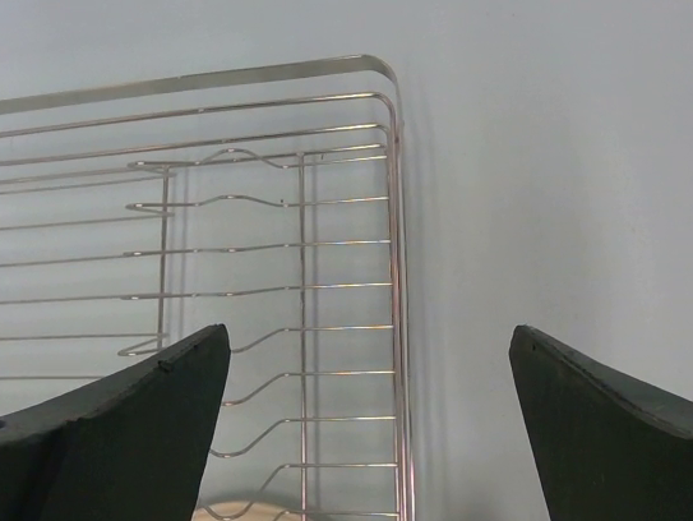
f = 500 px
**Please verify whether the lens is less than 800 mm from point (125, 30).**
yes

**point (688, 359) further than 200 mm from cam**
yes

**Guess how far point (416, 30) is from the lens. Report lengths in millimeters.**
~396 mm

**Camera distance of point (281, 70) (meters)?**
~0.288 m

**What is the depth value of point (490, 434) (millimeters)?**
~327 mm

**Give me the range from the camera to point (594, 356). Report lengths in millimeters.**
~322 mm

